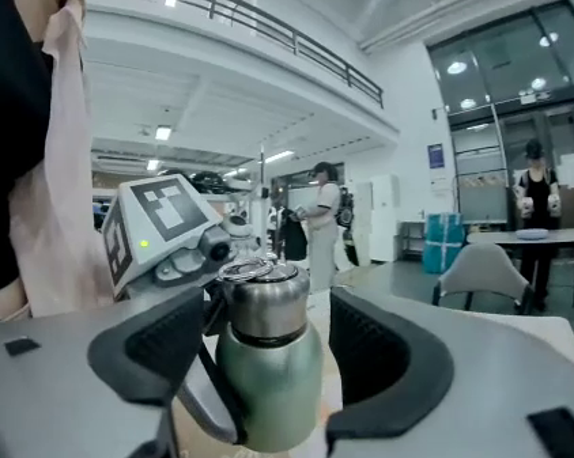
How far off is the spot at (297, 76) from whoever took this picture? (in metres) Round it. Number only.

2.0

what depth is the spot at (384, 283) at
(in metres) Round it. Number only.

2.7

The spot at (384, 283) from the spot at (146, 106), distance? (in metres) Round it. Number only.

4.2

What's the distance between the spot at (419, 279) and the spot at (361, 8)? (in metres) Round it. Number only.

4.9

